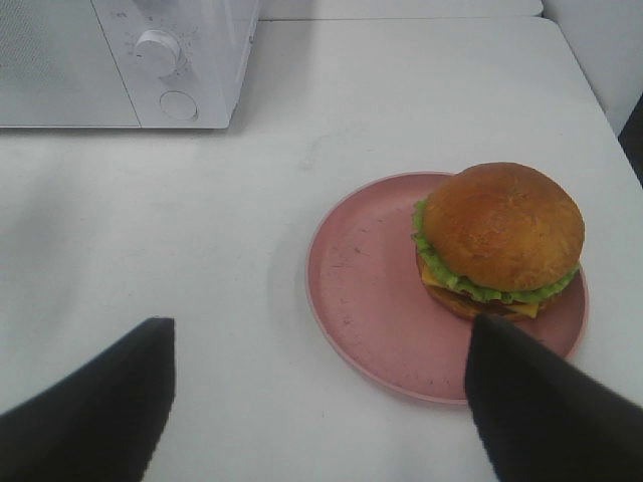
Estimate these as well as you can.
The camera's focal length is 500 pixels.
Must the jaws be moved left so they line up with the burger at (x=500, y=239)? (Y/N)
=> N
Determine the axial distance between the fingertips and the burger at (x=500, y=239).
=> About 19.4cm
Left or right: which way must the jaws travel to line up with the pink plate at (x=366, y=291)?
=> Right
